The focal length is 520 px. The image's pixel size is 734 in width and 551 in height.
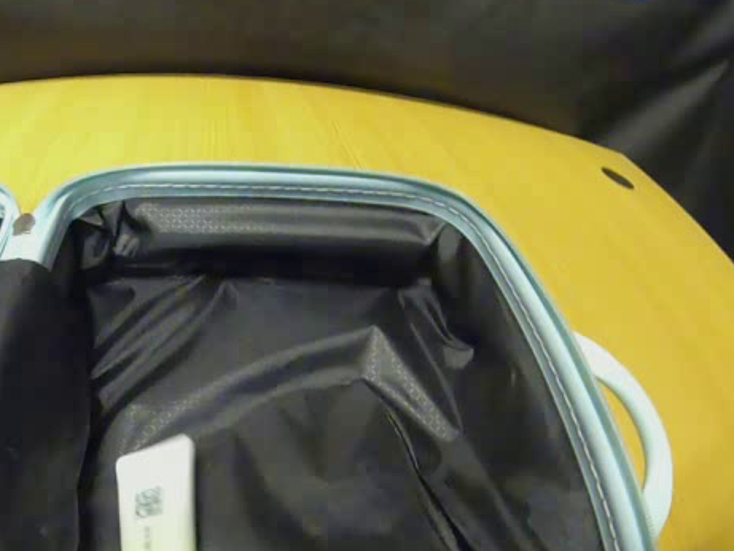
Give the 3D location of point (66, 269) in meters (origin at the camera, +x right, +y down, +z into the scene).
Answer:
(-0.128, -0.008, 0.193)

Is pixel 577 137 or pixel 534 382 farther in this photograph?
pixel 577 137

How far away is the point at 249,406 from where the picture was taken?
20.7 cm

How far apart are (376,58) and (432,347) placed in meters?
0.518

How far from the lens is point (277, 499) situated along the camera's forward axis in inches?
6.84

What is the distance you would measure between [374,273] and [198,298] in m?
0.098

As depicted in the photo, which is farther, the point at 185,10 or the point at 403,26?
the point at 403,26

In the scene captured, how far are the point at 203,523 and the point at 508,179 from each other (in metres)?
0.494

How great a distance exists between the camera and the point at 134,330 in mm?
221

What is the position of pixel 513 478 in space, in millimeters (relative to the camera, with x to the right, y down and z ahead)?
(65, 89, 189)

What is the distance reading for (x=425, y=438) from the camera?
0.220m

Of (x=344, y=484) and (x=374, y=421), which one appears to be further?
(x=374, y=421)

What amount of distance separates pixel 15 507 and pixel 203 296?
0.526ft

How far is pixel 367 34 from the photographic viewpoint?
1.949 ft

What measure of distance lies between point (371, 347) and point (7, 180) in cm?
32.0

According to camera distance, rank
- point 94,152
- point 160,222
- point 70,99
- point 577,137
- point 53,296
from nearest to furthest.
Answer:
point 53,296
point 160,222
point 94,152
point 70,99
point 577,137

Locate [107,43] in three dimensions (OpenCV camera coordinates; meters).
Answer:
(-0.280, -0.345, 0.512)

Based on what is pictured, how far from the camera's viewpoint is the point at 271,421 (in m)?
0.205

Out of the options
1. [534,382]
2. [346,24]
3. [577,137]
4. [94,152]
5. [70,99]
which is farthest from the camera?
[577,137]

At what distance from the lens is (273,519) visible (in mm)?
165

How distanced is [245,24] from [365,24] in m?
0.145

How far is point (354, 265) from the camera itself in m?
0.280

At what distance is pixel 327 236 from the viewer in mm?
267
